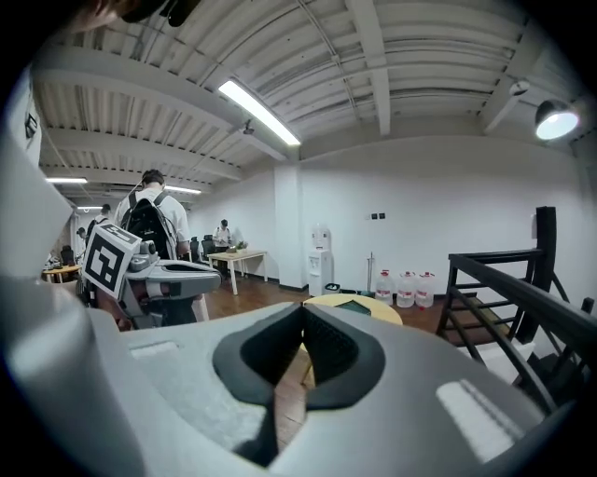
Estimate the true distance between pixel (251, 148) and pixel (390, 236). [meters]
3.027 meters
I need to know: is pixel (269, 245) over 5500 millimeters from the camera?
no
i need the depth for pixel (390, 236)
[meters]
1.914 meters
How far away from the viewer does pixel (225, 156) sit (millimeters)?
2621 millimeters
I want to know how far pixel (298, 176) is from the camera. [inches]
97.5 inches
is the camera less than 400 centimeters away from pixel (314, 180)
yes
